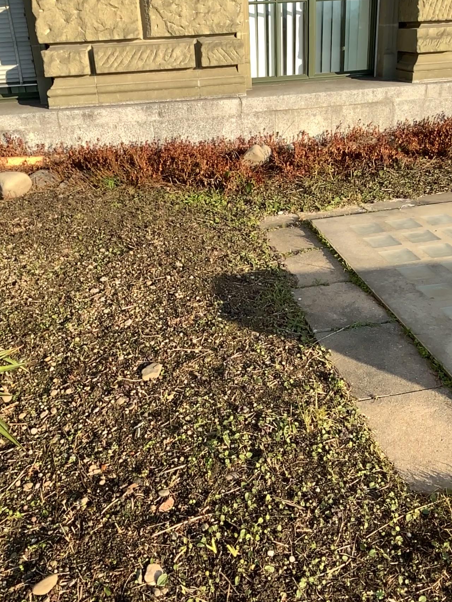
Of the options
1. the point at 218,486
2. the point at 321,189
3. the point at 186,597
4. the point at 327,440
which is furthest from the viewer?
the point at 321,189

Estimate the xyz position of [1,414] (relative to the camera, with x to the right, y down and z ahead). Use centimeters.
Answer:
(-83, 42, 211)

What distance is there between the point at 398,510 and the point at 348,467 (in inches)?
8.3

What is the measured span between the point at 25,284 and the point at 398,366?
2.06 metres

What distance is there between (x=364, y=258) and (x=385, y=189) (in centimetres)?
154

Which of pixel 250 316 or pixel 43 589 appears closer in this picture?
pixel 43 589

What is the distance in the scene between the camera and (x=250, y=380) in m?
2.28

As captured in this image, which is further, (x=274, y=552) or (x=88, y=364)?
(x=88, y=364)

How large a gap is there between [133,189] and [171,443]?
10.6 ft

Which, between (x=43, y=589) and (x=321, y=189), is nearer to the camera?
(x=43, y=589)

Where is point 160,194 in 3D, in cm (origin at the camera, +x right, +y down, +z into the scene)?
(-55, -88, 468)

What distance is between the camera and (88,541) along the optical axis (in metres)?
1.58

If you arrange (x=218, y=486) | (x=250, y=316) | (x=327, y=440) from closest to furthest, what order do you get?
(x=218, y=486), (x=327, y=440), (x=250, y=316)

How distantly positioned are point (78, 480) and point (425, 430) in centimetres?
118

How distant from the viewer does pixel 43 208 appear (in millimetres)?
4407

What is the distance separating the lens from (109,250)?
11.8 feet

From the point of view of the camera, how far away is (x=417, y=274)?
120 inches

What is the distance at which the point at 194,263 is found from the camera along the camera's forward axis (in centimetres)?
338

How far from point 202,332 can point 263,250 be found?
111cm

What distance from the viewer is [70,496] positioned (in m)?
1.74

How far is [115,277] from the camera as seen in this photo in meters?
3.23

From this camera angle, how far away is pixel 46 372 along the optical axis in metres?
2.38

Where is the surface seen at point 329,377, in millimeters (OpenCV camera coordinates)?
(422, 311, 2295)
